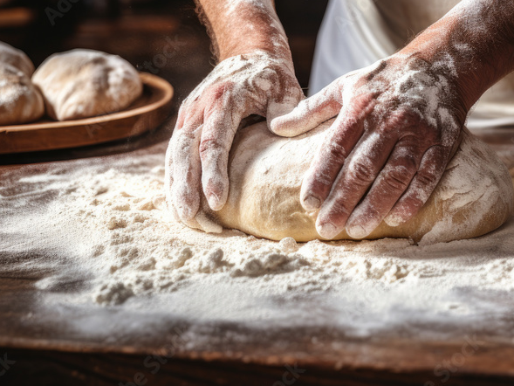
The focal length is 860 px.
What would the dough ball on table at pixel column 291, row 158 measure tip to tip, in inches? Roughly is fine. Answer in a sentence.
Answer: The overall length of the dough ball on table at pixel column 291, row 158 works out to 10 inches.
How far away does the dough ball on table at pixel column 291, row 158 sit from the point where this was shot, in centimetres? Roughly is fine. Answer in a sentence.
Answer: The depth of the dough ball on table at pixel column 291, row 158 is 66 centimetres.
